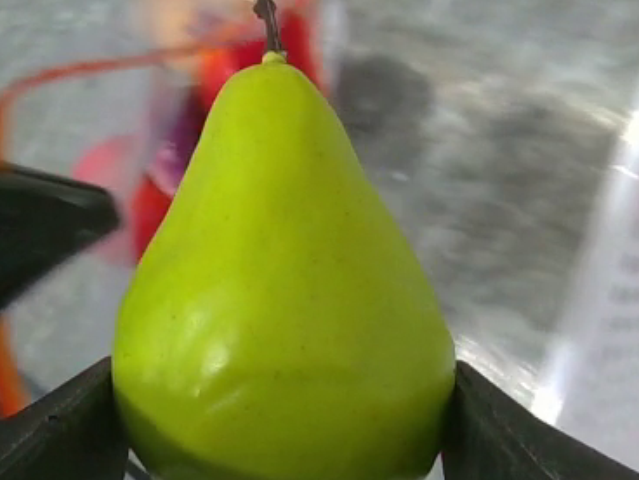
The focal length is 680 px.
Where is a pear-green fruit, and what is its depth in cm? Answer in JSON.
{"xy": [285, 345], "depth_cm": 11.1}
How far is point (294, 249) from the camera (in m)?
0.12
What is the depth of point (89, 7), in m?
0.49
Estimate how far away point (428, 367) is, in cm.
12.3
